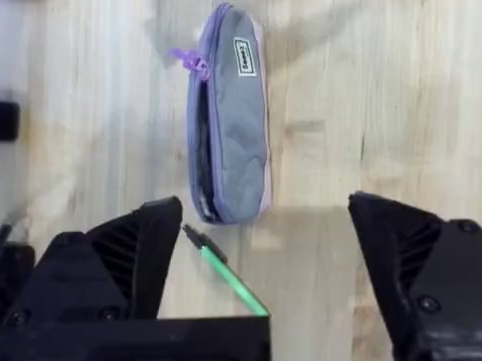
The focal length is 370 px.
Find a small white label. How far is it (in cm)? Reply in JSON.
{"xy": [242, 44], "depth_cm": 35.4}
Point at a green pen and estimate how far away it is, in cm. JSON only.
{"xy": [213, 255], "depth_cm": 42.1}
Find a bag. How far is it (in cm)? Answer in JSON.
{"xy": [229, 151], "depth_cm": 32.6}
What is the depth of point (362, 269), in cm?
41.7
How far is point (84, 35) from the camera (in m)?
0.434
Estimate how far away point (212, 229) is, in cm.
42.8
